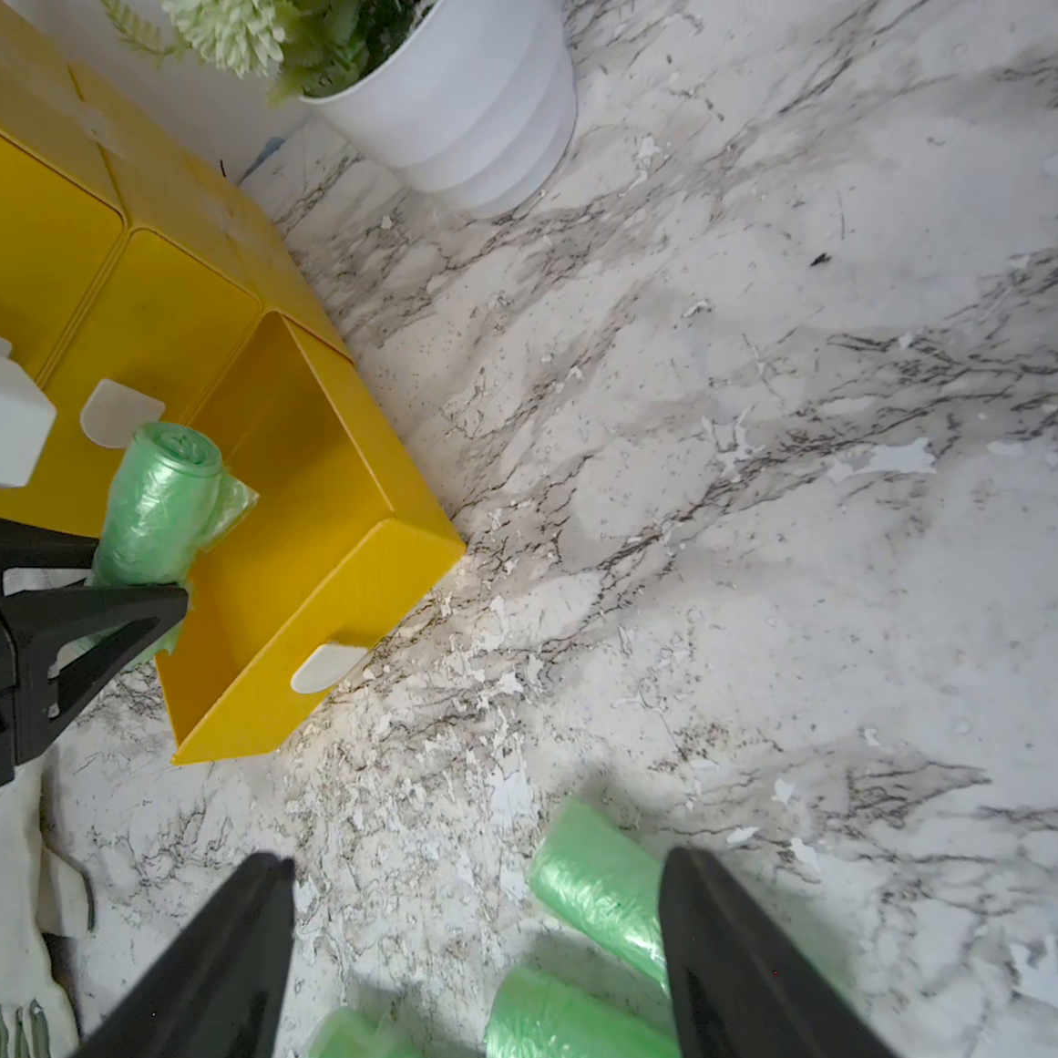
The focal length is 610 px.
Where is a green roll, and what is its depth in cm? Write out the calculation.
Pixel: (561, 1045)
Endpoints: (486, 1031), (658, 1031)
Apparent size = 658 − 486 = 172 px
Physical size ≈ 6.6 cm
Distance from the camera = focal length × physical size / apparent size = 610 × 6.6 / 172 = 23.4 cm
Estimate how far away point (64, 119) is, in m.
0.294
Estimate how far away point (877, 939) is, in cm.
20.4
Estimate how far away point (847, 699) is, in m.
0.221
